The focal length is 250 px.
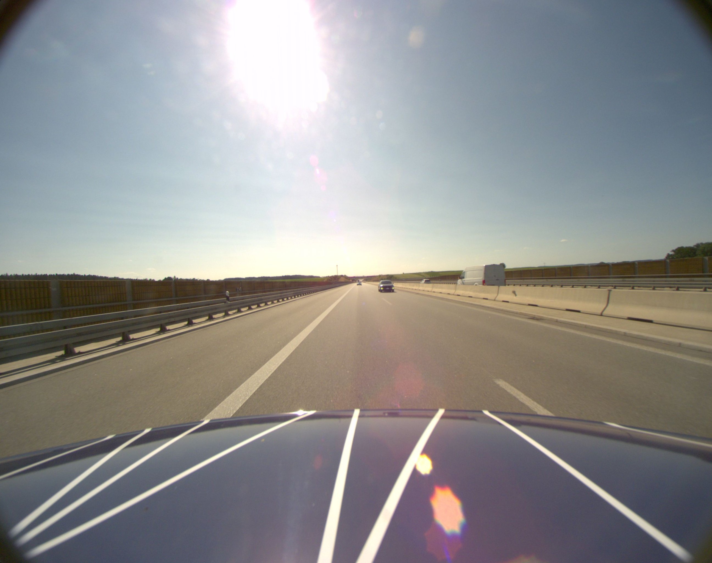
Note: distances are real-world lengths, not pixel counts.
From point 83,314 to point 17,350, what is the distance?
2840 mm

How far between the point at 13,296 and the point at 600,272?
3472 cm

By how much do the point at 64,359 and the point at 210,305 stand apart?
17.9 feet

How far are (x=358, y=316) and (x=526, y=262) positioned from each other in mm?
13614

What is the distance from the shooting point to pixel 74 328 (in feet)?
18.8

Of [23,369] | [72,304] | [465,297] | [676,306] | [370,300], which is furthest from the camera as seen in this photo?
[370,300]

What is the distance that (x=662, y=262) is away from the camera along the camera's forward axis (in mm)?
18279

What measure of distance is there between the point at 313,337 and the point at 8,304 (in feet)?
22.3

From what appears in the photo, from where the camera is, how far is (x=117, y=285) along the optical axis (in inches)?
315

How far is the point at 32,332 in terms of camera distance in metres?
4.99

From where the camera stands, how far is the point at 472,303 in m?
14.4

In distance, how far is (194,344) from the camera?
23.3ft

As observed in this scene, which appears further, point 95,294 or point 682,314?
point 95,294

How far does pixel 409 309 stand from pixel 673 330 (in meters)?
9.11

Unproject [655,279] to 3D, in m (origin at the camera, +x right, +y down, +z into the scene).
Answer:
(22.35, -0.39, 18.75)

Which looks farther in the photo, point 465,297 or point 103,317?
point 465,297

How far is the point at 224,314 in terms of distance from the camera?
13.6 m

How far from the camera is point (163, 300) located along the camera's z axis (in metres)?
9.82

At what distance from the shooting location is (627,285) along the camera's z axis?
1940 cm

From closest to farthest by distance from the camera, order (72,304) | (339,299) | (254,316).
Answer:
(72,304) → (254,316) → (339,299)

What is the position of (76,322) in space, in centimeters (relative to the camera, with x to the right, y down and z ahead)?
(-768, 105, 683)

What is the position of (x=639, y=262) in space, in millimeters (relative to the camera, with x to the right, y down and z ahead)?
(22275, -1682, 19772)

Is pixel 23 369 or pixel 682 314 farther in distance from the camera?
pixel 682 314
